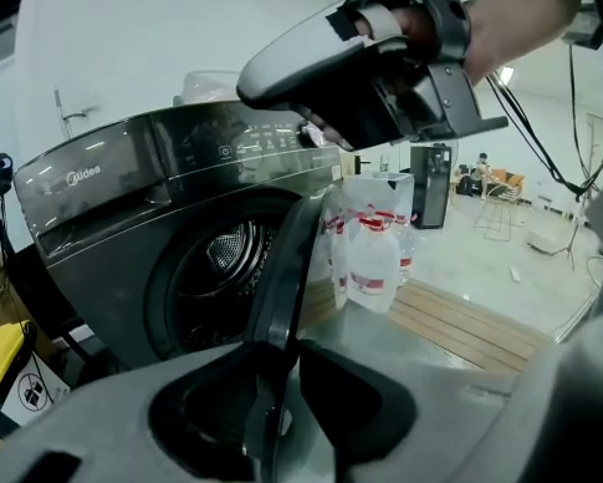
(1) So how much further back is point 113,309 than point 294,77, then? (Unit: m) Number only.
Solution: 0.08
(2) distance camera point 194,131
(Unit: m) Number only.
Solution: 0.21
(3) farther from camera: point 424,245 than point 410,315? Yes or no?
Solution: Yes.
(4) How far does the camera sit from point 194,108? (Unit: m) Number only.
Solution: 0.20
(5) Estimate the distance that separates point 194,131 and point 178,260. (Unit: m) Number only.
Solution: 0.19
(6) How far is point 178,260 from me, looking through this camera? (Unit: m) Number only.
Solution: 0.24
